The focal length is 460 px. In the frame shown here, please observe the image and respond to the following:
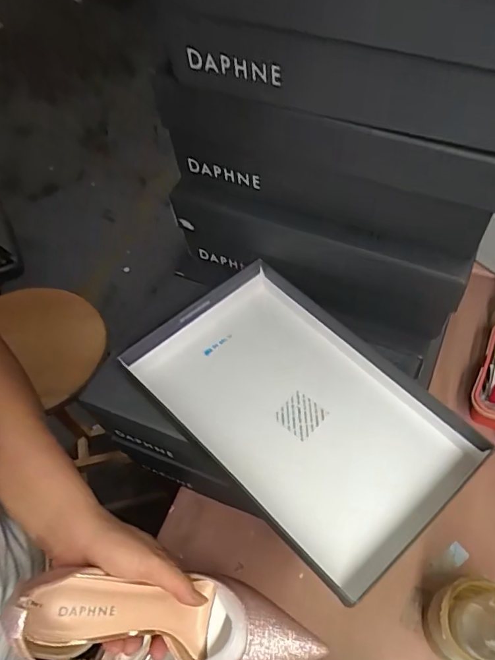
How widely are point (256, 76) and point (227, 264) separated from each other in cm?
19.9

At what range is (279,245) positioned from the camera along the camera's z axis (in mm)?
484

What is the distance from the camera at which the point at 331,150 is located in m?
0.404

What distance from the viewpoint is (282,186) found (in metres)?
0.458

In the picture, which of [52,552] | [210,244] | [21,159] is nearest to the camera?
[52,552]

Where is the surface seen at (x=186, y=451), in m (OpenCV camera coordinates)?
(-0.059, 0.124, 0.454)

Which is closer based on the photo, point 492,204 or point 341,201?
point 492,204

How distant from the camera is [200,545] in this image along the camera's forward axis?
554 mm

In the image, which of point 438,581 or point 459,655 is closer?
point 459,655

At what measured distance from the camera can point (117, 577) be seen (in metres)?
0.345

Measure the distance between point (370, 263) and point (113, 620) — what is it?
14.81 inches

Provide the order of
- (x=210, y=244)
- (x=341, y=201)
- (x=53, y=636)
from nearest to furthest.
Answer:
1. (x=53, y=636)
2. (x=341, y=201)
3. (x=210, y=244)

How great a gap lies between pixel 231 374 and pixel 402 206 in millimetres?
223

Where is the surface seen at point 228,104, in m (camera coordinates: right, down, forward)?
(-0.010, -0.172, 0.418)

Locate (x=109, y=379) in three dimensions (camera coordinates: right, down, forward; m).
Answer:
(-0.131, 0.054, 0.468)

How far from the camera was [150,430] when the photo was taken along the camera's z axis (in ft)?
1.492

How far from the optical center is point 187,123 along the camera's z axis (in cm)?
45.0

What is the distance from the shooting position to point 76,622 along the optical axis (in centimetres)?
32.1

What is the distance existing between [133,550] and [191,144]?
14.04 inches

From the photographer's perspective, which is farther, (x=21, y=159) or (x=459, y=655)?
(x=21, y=159)

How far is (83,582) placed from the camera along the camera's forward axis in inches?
13.19

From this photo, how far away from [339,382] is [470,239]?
175mm

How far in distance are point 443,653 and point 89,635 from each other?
352mm
